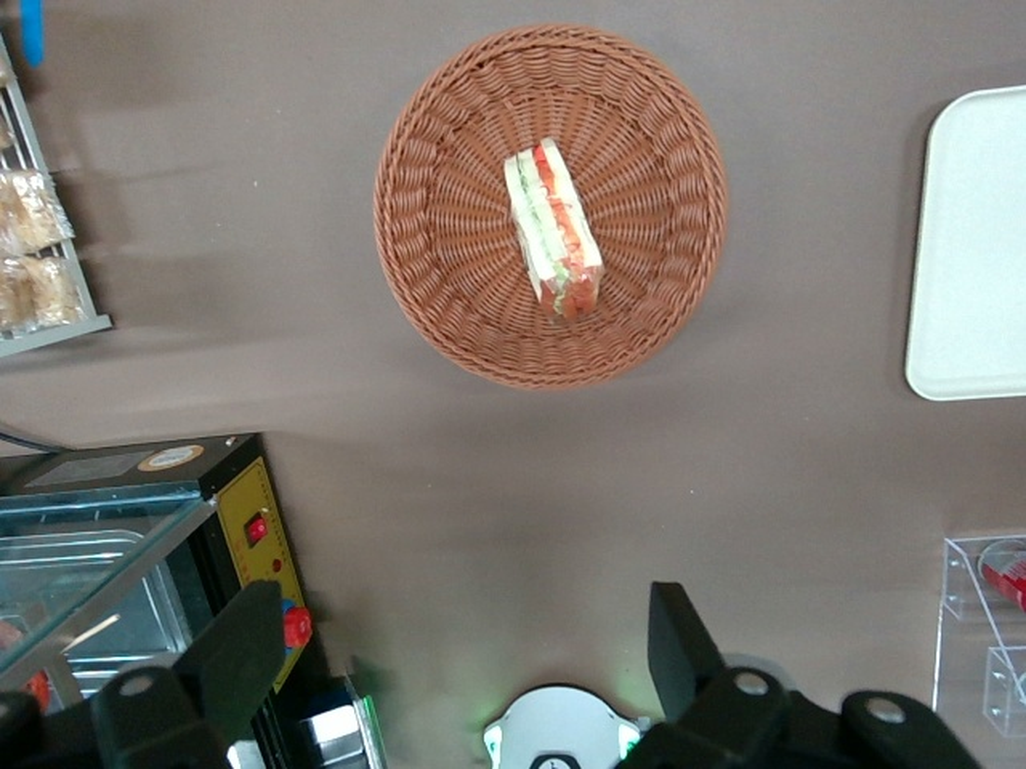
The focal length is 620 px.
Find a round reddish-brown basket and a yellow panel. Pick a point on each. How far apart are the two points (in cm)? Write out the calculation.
Round reddish-brown basket: pixel (433, 241), depth: about 57.4 cm
Yellow panel: pixel (257, 529), depth: about 62.9 cm
Difference across the image: about 33.6 cm
Depth difference = 62.9 - 57.4 = 5.5 cm
Total distance = sqrt(difference across the image^2 + depth difference^2) = sqrt(33.6^2 + 5.5^2) = 34.0 cm
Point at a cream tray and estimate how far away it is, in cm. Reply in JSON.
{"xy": [978, 241], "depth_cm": 53.8}
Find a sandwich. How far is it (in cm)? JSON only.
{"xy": [553, 233], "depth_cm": 48.6}
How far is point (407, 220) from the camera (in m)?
0.553
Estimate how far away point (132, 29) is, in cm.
54.6
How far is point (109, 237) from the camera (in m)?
0.607
